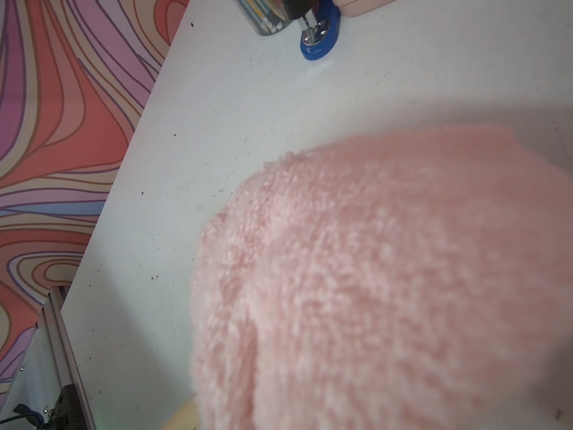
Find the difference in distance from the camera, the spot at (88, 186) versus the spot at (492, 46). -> 13 in
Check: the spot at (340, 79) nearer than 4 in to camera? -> no
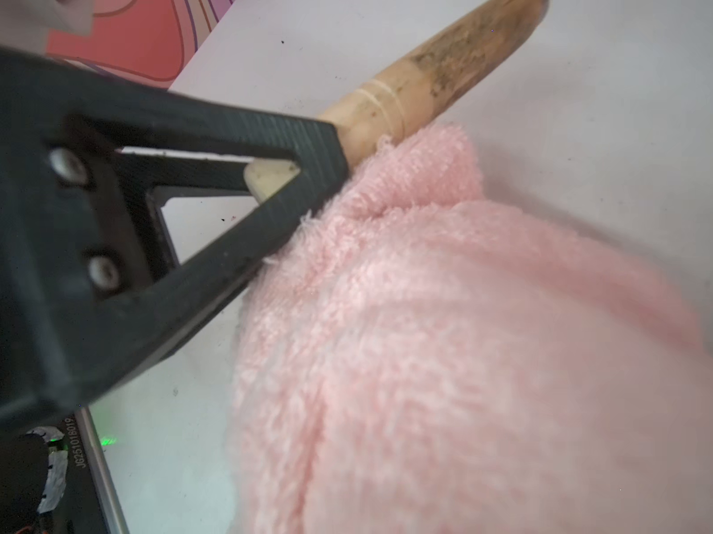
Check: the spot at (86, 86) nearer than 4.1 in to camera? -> yes
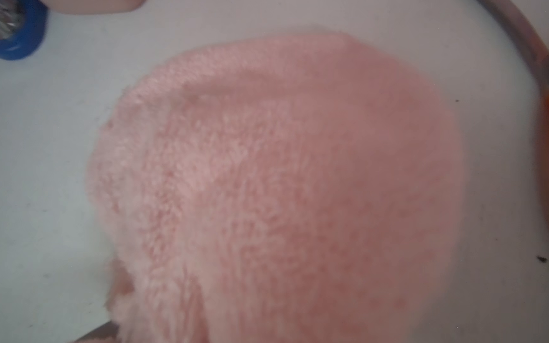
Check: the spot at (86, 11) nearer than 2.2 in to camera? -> no
